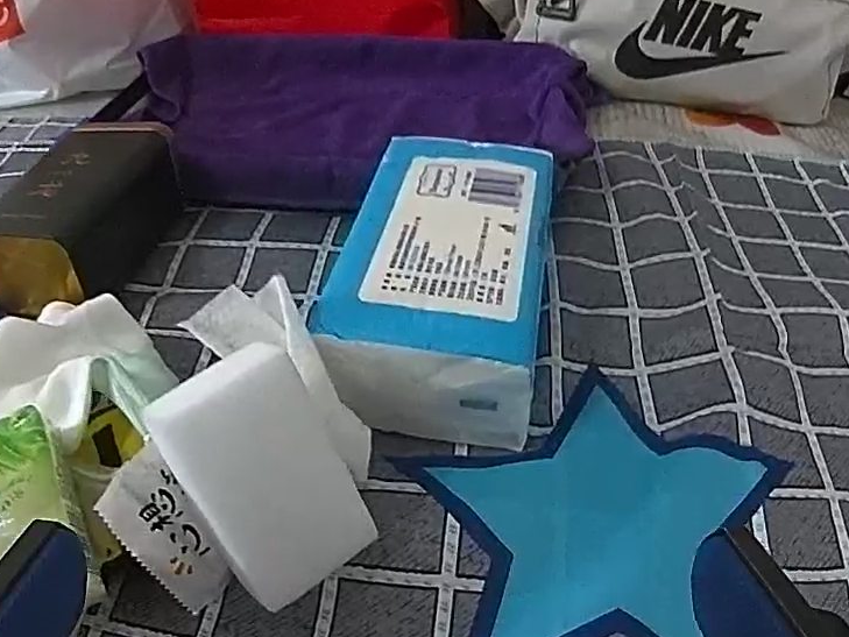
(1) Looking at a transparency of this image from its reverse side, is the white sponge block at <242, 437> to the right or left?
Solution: right
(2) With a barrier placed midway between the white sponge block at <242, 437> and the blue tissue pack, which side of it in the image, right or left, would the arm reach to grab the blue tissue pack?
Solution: right
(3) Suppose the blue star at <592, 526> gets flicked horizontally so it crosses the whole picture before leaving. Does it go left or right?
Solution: left
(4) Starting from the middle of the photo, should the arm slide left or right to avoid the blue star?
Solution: left
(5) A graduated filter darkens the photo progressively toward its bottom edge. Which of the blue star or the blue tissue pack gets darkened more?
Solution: the blue star
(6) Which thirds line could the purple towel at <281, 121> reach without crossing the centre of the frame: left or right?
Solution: left
